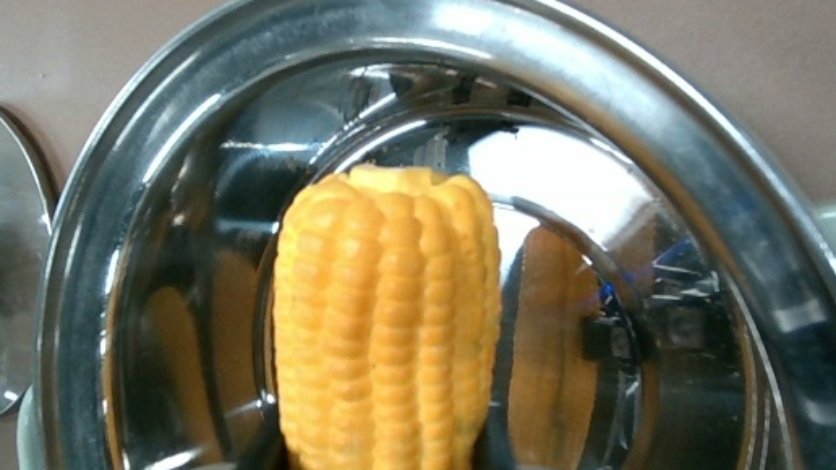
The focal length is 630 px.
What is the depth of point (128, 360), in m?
0.214
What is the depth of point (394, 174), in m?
0.132
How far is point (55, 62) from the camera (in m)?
0.411
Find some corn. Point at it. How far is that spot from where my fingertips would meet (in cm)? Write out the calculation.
Where the fingertips would meet: pixel (390, 439), depth ≈ 16.4 cm
Corn: pixel (379, 355), depth ≈ 12.5 cm
Forward = object depth − fingertip depth = 12.5 − 16.4 = -3.9 cm
Right of the fingertips ≈ 0.0 cm
Down from the fingertips ≈ -3.1 cm
Total distance = √(forward² + right² + down²) = √((-3.9)² + 0.0² + (-3.1)²) = 5.0 cm
